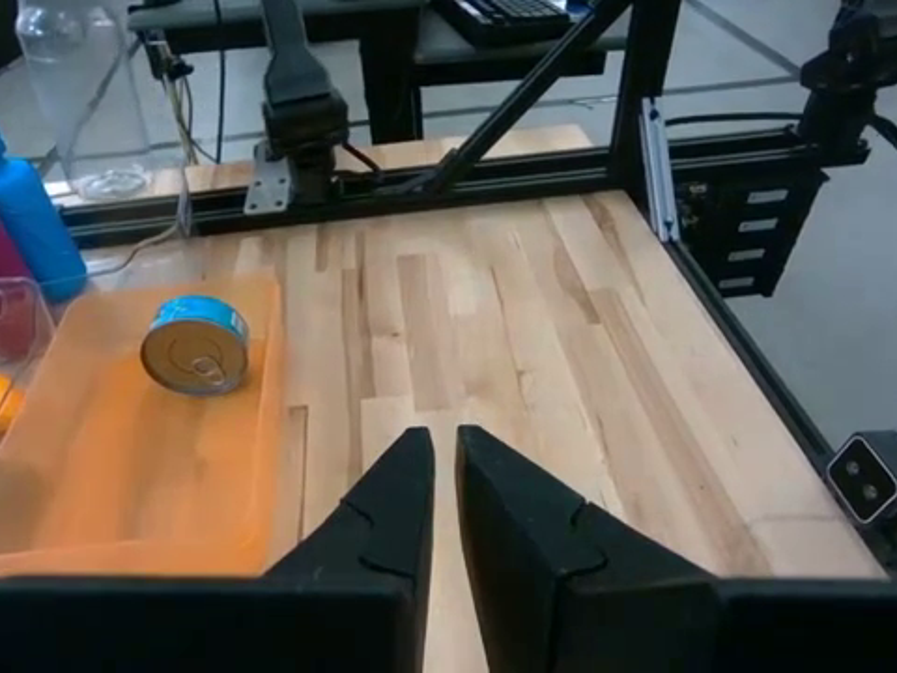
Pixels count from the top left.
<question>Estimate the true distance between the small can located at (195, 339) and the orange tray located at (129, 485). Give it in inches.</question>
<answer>approximately 4.8in</answer>
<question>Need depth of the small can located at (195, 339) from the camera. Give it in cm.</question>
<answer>approximately 48.1cm</answer>
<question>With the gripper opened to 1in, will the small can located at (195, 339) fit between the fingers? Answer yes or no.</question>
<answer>no</answer>
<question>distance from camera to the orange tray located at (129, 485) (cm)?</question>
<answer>approximately 46.1cm</answer>
